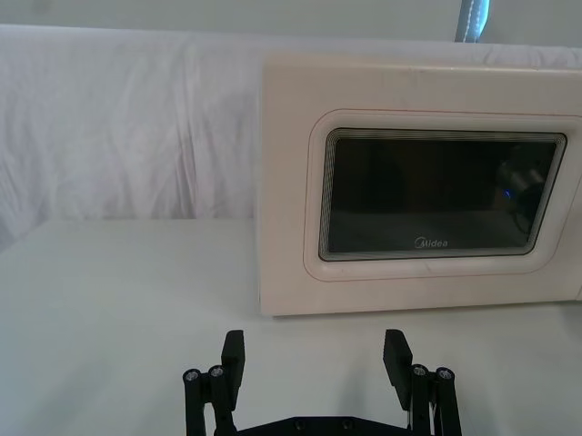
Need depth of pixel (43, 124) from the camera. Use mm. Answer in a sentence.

The z-distance from the camera to pixel (43, 124) is 606 mm.

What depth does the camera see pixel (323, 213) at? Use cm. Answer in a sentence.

From where the picture was taken, pixel (323, 213) is about 32.4 cm away.

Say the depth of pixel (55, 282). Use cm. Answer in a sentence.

Pixel (55, 282) is at a depth of 43.8 cm.

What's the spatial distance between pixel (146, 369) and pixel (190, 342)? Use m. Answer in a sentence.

Taking depth into account, pixel (146, 369) and pixel (190, 342) are 0.045 m apart.

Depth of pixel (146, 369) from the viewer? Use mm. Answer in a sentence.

Pixel (146, 369) appears at a camera distance of 318 mm.

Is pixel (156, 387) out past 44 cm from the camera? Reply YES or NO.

NO

